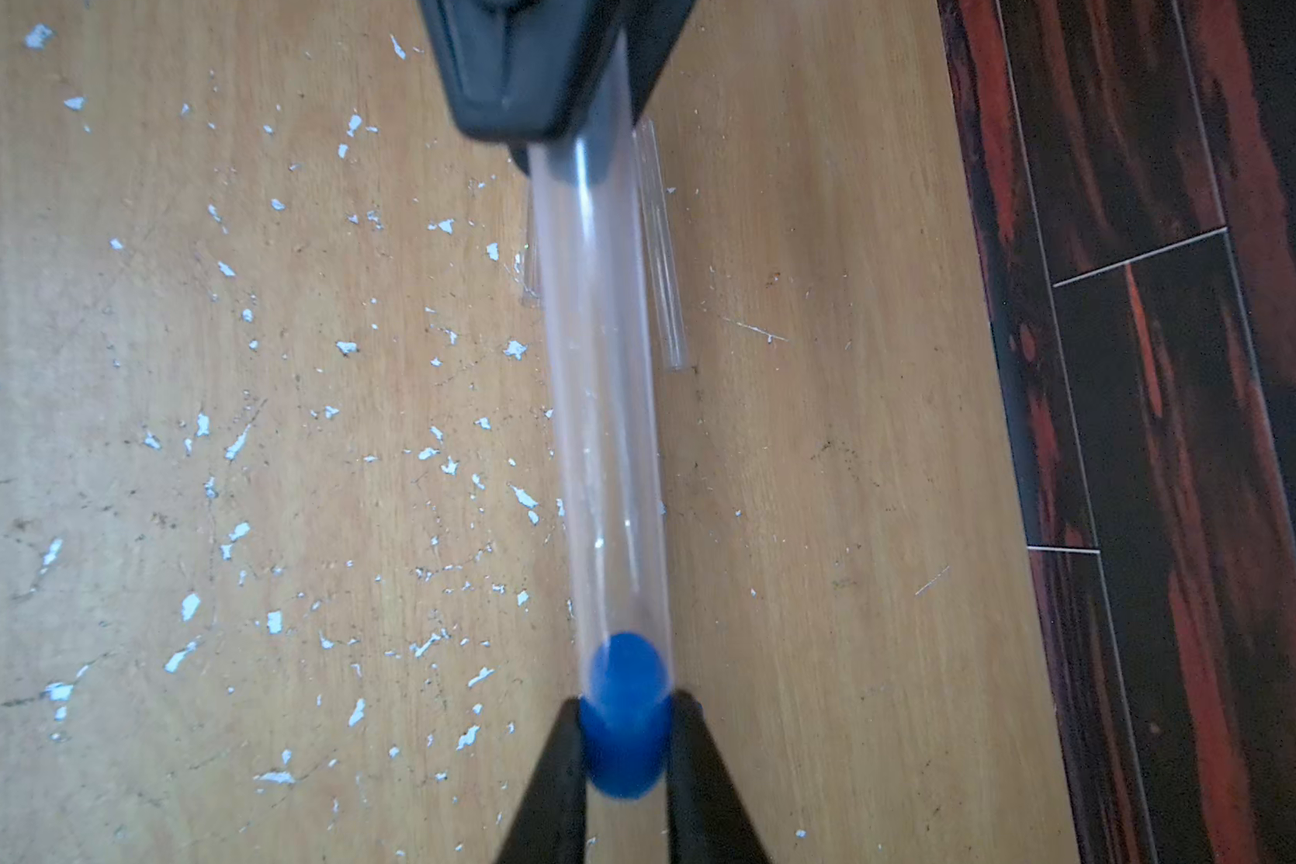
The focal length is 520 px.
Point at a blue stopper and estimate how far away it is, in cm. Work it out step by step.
Position in the image: (622, 737)
Edges: (579, 715), (670, 715)
Size in pixels = 670 − 579 = 91 px
True size ≈ 1.5 cm
Depth = focal length × true size / size in pixels = 520 × 1.5 / 91 = 8.6 cm
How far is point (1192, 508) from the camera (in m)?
0.401
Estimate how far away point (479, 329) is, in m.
0.269
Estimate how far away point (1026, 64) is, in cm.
48.7
